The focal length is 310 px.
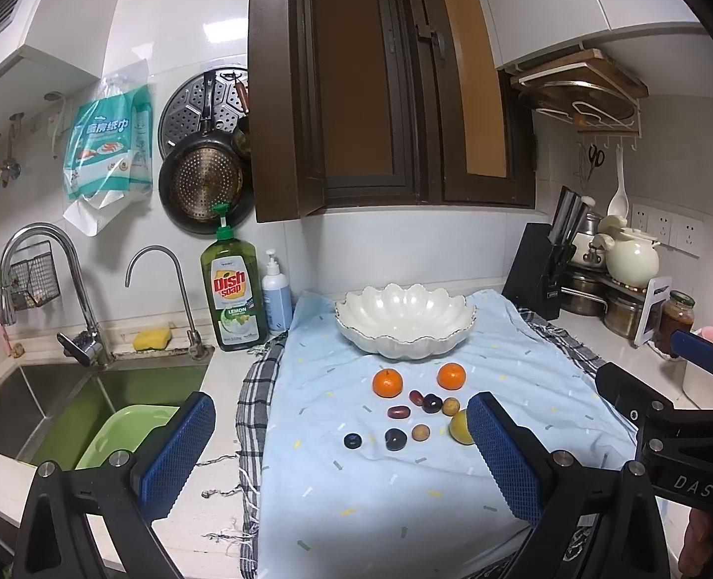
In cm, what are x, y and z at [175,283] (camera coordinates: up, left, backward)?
(1.8, 42.5, -62.8)

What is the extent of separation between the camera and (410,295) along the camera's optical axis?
71.7 cm

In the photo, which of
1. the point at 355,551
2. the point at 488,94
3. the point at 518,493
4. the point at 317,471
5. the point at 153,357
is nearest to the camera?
the point at 518,493

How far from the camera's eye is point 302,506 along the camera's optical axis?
10.11 inches

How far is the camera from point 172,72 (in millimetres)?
464

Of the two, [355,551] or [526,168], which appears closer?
[355,551]

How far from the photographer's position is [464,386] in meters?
0.451

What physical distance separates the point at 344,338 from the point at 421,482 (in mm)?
373

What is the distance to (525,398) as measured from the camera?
0.404m

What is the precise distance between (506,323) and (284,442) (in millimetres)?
549

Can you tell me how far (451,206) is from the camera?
29.90 inches

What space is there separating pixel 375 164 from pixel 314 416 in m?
0.667

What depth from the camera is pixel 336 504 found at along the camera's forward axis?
0.260 m

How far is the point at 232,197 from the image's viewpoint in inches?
22.09

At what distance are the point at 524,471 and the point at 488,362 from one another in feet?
1.598

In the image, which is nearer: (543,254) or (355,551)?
(355,551)

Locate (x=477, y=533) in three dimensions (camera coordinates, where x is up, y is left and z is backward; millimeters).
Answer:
(-235, -123, -210)

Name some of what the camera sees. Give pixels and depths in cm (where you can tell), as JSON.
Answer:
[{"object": "green basin", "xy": [116, 434], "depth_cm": 48.0}, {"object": "small pump bottle", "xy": [276, 300], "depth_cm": 61.8}, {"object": "steel sink", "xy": [46, 401]}, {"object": "green dish soap bottle", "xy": [234, 297], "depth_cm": 55.3}, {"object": "checked cloth", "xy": [258, 397], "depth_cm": 44.2}]
